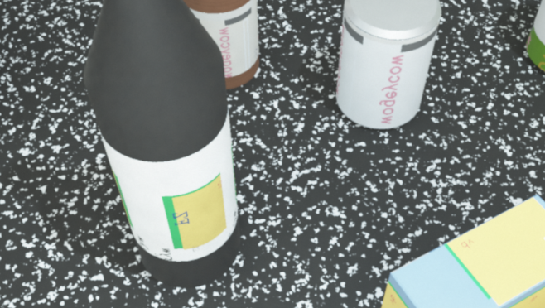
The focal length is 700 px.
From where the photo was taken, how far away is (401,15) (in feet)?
1.713

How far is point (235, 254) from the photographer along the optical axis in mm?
515

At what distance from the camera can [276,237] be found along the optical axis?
1.744 ft

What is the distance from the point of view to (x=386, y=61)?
53.0 cm

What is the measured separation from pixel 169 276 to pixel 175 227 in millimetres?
69

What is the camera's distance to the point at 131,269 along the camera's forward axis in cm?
51.6

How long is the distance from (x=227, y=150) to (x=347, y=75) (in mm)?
179

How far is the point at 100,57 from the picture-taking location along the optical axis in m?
0.354

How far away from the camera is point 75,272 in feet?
1.689

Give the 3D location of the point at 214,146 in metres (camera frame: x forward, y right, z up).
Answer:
(0.401, -0.034, 0.004)

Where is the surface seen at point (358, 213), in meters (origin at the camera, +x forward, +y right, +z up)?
(0.544, 0.067, -0.046)

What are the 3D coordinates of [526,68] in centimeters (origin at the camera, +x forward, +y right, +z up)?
(64.1, 23.4, 7.9)

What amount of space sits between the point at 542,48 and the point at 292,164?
0.822 feet

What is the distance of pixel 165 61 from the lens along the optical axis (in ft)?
1.139

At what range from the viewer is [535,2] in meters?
0.699
